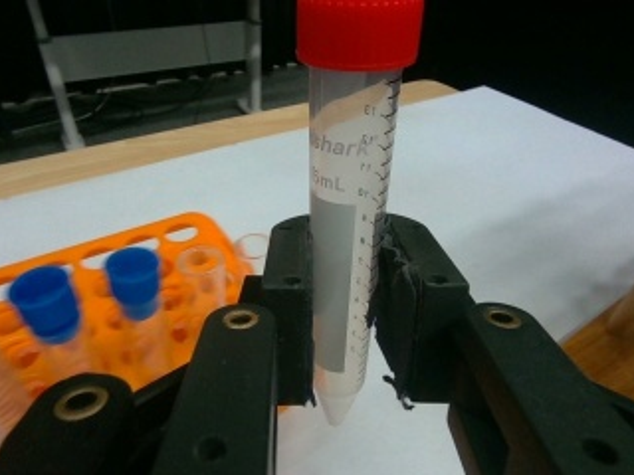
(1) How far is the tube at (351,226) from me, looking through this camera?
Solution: 79 millimetres
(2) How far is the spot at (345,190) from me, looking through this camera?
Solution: 75 millimetres
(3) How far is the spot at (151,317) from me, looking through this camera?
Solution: 137 millimetres
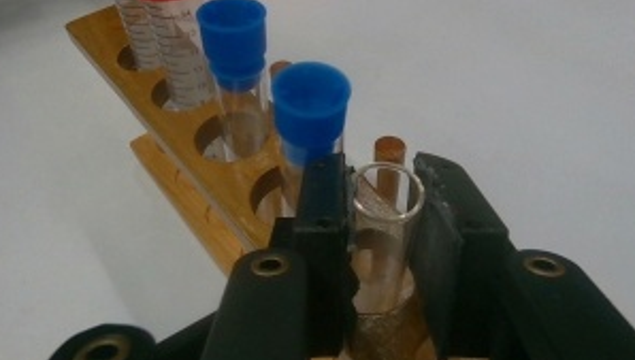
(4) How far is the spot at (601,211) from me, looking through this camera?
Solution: 212 millimetres
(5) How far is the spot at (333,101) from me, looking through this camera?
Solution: 82 millimetres
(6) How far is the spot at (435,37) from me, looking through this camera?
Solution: 309 millimetres
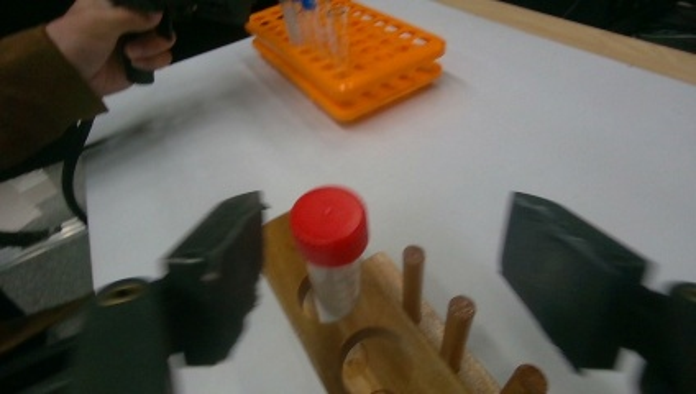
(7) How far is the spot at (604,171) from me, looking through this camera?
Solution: 259 millimetres
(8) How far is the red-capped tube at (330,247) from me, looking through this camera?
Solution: 87 millimetres
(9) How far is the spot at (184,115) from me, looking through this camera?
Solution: 396 millimetres
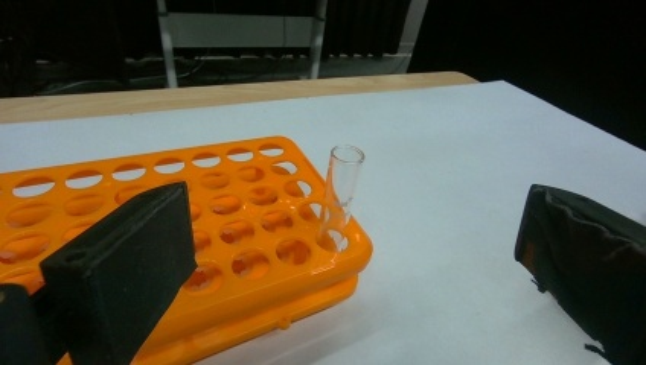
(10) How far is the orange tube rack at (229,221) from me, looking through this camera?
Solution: 177 millimetres
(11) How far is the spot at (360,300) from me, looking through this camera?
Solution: 206 millimetres
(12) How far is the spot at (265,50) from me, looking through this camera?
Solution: 2130 millimetres
